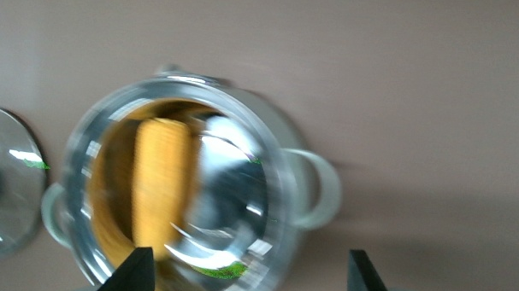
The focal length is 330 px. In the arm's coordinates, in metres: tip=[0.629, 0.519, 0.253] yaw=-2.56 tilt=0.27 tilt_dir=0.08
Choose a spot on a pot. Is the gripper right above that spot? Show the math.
Pot: pixel (282, 178)
Spot straight below the gripper: (296, 207)
Error right in the image ≈ -0.012 m
Error up in the image ≈ 0.025 m
Image right, in the arm's axes = (cos(yaw), sin(yaw)) = (cos(-2.56), sin(-2.56)) = (-0.836, -0.549)
Image up, in the arm's axes = (-sin(yaw), cos(yaw)) = (0.549, -0.836)
Move = error right × image right + error up × image up = -0.012 × (-0.836, -0.549) + 0.025 × (0.549, -0.836) = (0.024, -0.014) m
Goal = tip + move = (0.629, 0.519) + (0.024, -0.014) = (0.653, 0.505) m
Distance to move = √(0.024² + (-0.014)²) = 0.028 m
Lined up (within 0.02 m)? 0.028 ≥ 0.02, so no
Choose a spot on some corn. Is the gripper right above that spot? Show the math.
Corn: pixel (159, 178)
Spot straight below the gripper: (296, 207)
Error right in the image ≈ -0.155 m
Error up in the image ≈ 0.018 m
Image right, in the arm's axes = (cos(yaw), sin(yaw)) = (cos(-2.56), sin(-2.56)) = (-0.836, -0.549)
Image up, in the arm's axes = (-sin(yaw), cos(yaw)) = (0.549, -0.836)
Move = error right × image right + error up × image up = -0.155 × (-0.836, -0.549) + 0.018 × (0.549, -0.836) = (0.139, 0.070) m
Goal = tip + move = (0.629, 0.519) + (0.139, 0.070) = (0.768, 0.589) m
Distance to move = √(0.139² + 0.070²) = 0.156 m
Lined up (within 0.02 m)? 0.156 ≥ 0.02, so no
